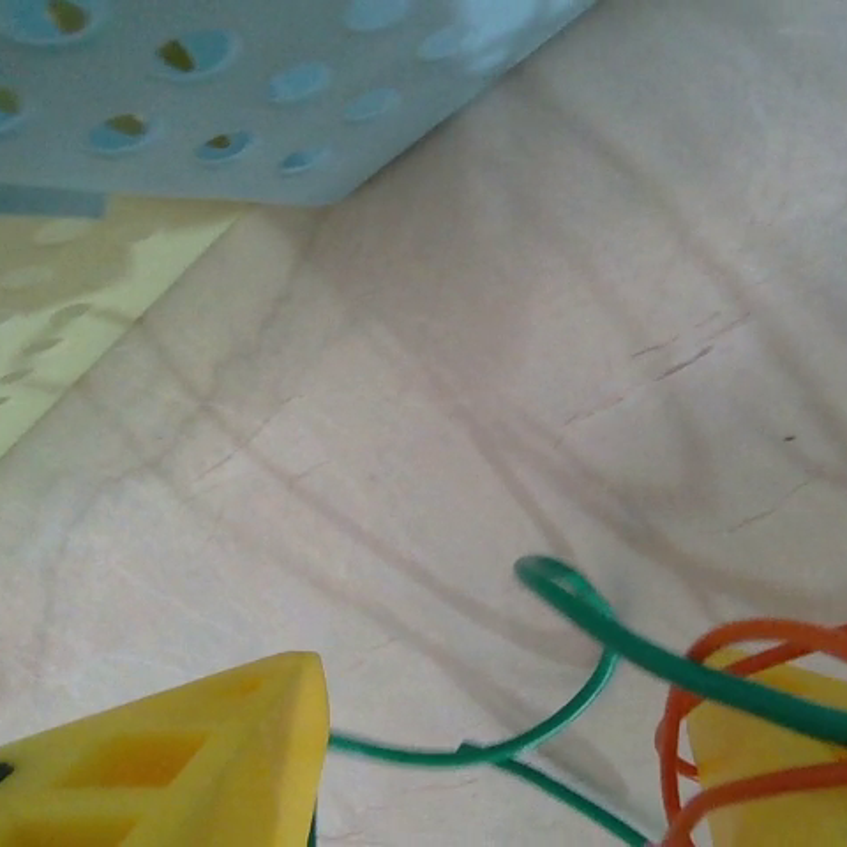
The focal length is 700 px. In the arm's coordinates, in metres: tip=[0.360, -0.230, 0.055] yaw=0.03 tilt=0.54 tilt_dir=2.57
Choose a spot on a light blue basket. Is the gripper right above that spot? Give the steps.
Light blue basket: at (281, 101)
Going straight down, the gripper lands at: (595, 590)
Offset right in the image ≈ -0.027 m
Offset up in the image ≈ 0.076 m
Image right, in the arm's axes = (cos(yaw), sin(yaw)) = (cos(0.03), sin(0.03)) = (1.000, 0.030)
Image up, in the arm's axes = (-sin(yaw), cos(yaw)) = (-0.030, 1.000)
Move = offset right × image right + offset up × image up = -0.027 × (1.000, 0.030) + 0.076 × (-0.030, 1.000) = (-0.029, 0.075) m
New position = tip + move = (0.360, -0.230) + (-0.029, 0.075) = (0.331, -0.155) m
Length of the move = √((-0.029)² + 0.075²) = 0.080 m
Lined up (within 0.02 m)? 0.080 ≥ 0.02, so no
